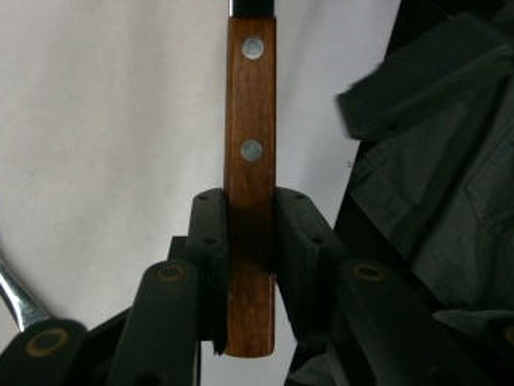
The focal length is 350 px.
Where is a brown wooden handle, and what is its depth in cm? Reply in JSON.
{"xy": [251, 71], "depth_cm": 8.3}
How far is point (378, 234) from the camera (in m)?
0.258
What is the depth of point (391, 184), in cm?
24.8
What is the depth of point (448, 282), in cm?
24.0
